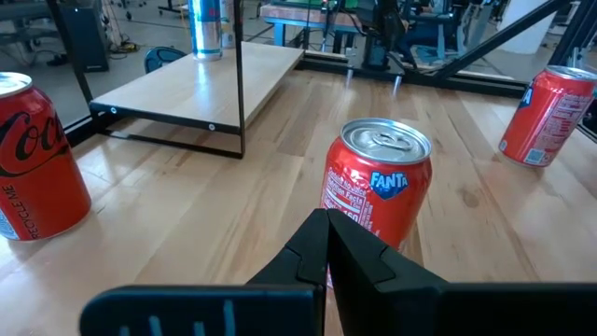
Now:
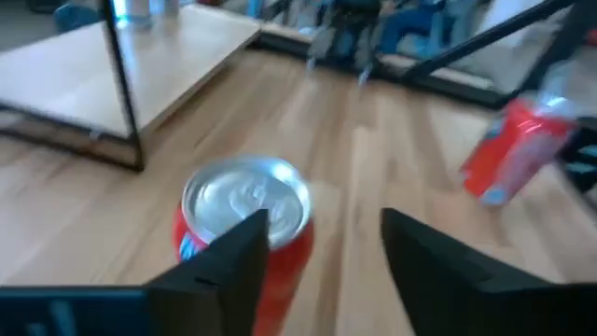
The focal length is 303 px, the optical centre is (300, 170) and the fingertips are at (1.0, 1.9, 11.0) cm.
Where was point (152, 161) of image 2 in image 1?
[247, 151]
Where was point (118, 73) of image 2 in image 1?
[238, 75]
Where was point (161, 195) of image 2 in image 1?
[261, 173]
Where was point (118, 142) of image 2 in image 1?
[229, 132]
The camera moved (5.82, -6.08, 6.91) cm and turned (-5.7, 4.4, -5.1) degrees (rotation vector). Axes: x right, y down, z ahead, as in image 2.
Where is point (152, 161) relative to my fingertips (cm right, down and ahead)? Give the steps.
Match in image 1: (247, 151)
Lens distortion: small
Corrected for the turn = (247, 151) rotated by (5.7, -4.4, 5.1) degrees = (225, 114)
Disparity in x = 225 - 152 = 73 px
Pixels from centre = 225 - 300 = -75 px
Depth = (focal length * move right - pixels from centre * move ahead) / disparity = (303 * 5.82 - (-75) * 6.91) / 73 = (1763.46 - (-518.25)) / 73 = 2281.71 / 73 = 31.3 cm
Right of the camera = (x - centre x) * depth / focal length = (152 - 300) * 31.3 / 303 = -15.3 cm
Down from the camera = (y - centre y) * depth / focal length = (161 - 170) * 31.3 / 303 = -0.9 cm
Offset = (right, down, depth) - fingertips = (-15.3, -0.9, 31.3) - (1.0, 1.9, 11.0) = (-16.3, -2.8, 20.3) cm
Would the fingertips close on that exact spot? no
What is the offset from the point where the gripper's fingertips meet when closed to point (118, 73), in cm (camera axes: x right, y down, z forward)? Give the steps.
Match in image 1: (238, 75)
Lens distortion: small
Corrected for the turn = (238, 75) rotated by (5.7, -4.4, 5.1) degrees = (221, 32)
Disparity in x = 221 - 118 = 103 px
Pixels from centre = 221 - 300 = -79 px
Depth = (focal length * move right - pixels from centre * move ahead) / disparity = (303 * 5.82 - (-79) * 6.91) / 103 = (1763.46 - (-545.89)) / 103 = 2309.35 / 103 = 22.4 cm
Right of the camera ≈ -13.6 cm
Down from the camera ≈ -7.3 cm
Offset = (right, down, depth) - fingertips = (-13.6, -7.3, 22.4) - (1.0, 1.9, 11.0) = (-14.6, -9.2, 11.4) cm
Would the fingertips close on that exact spot? no
